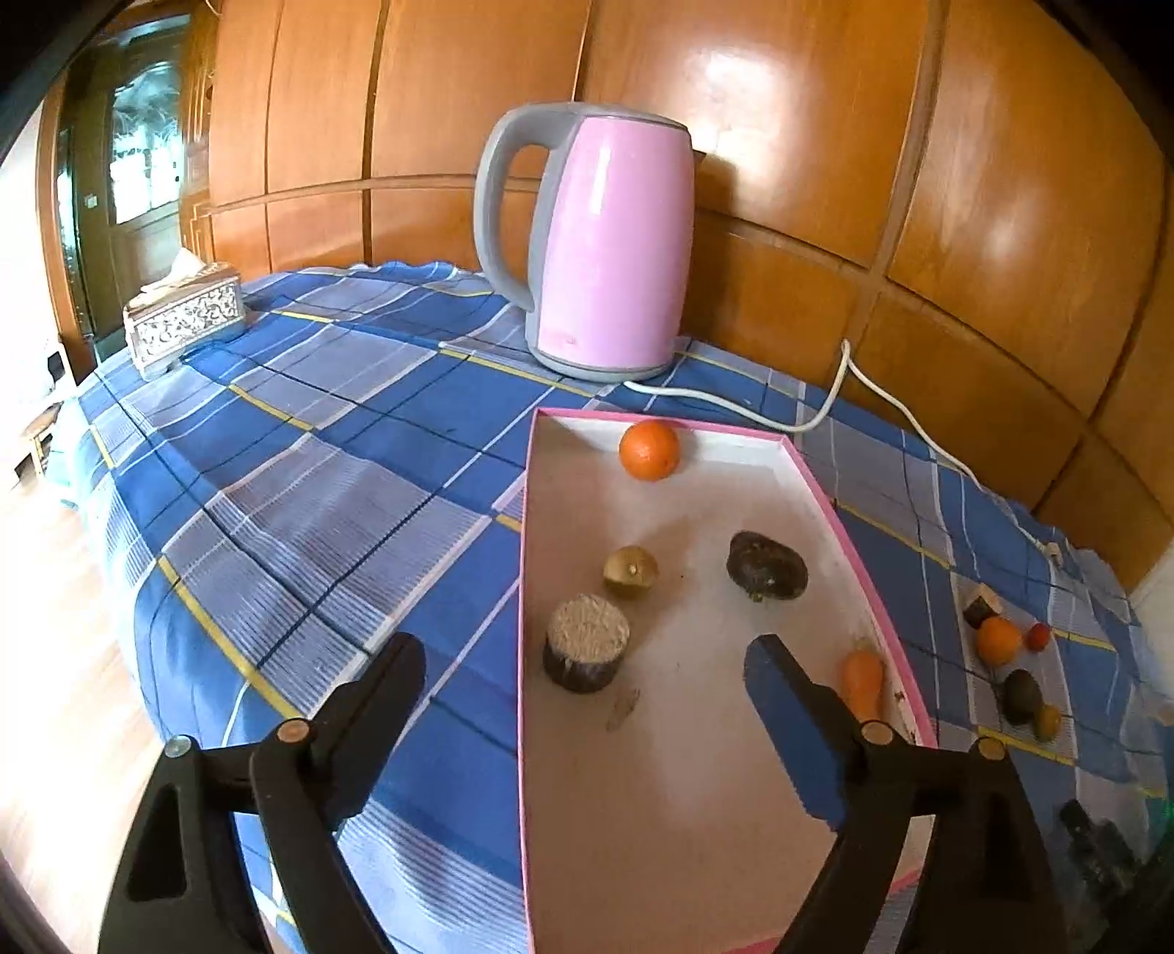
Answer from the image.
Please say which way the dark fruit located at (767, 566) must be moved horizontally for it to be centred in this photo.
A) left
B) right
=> A)
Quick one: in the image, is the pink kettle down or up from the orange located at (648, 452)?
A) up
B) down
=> A)
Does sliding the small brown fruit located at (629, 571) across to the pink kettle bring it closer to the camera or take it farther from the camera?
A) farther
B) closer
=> A)
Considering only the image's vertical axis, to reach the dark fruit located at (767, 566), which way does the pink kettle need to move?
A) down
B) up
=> A)
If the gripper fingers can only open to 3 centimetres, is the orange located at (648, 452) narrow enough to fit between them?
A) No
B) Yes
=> A)
